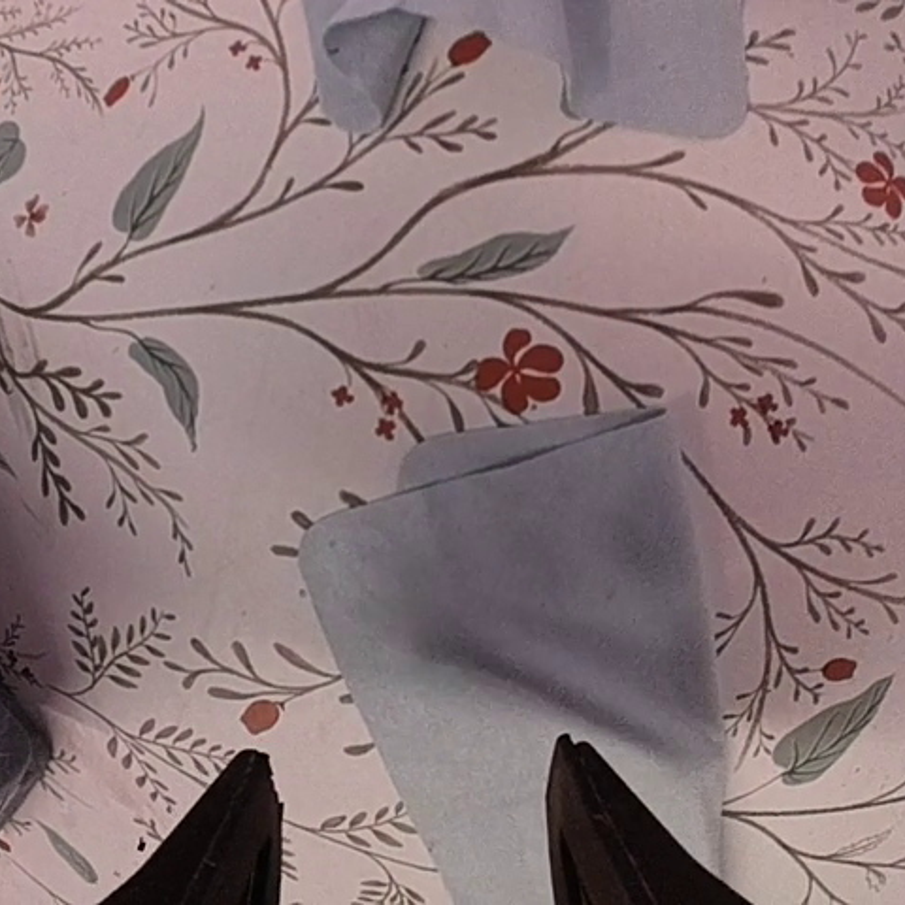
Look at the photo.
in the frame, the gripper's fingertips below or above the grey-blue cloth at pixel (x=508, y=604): below
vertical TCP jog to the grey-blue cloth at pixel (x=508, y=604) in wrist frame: up 0.7 centimetres
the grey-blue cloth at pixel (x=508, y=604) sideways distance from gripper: right 1.9 centimetres
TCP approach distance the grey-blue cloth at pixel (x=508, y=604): 3.6 centimetres
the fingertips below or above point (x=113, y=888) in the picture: above
